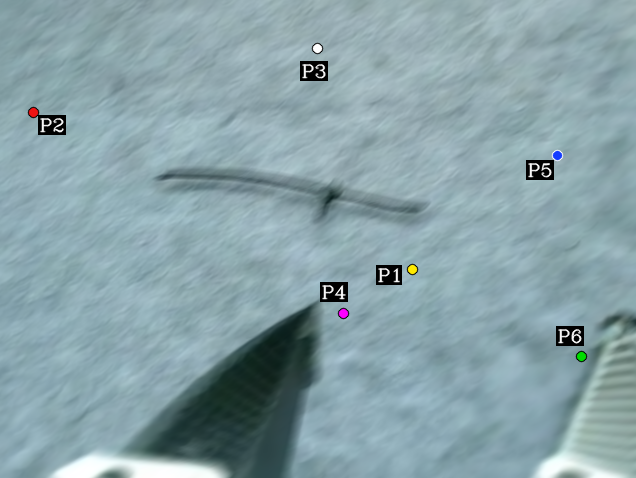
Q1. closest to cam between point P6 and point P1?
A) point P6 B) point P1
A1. A) point P6

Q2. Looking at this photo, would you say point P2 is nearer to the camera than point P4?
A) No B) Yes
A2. A) No

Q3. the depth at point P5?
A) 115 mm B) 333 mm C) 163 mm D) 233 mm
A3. C) 163 mm

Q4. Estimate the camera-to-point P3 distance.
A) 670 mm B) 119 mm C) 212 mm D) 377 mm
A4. C) 212 mm

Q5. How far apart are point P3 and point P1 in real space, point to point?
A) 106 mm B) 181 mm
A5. A) 106 mm

